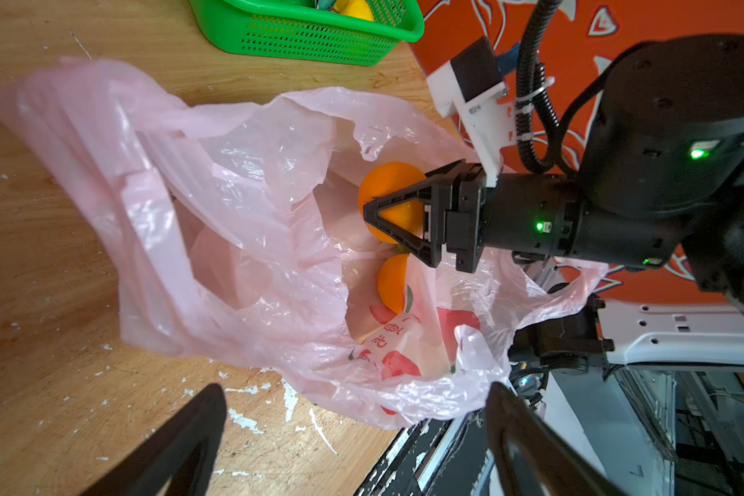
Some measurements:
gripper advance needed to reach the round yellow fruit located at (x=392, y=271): 23.1 centimeters
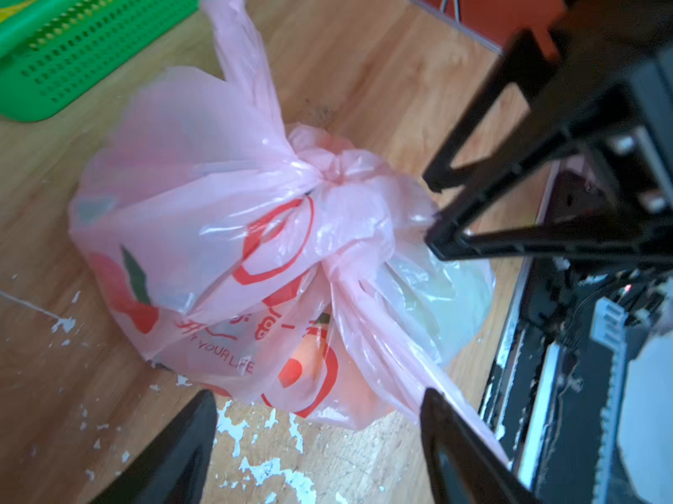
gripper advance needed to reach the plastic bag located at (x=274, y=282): 5.8 centimeters
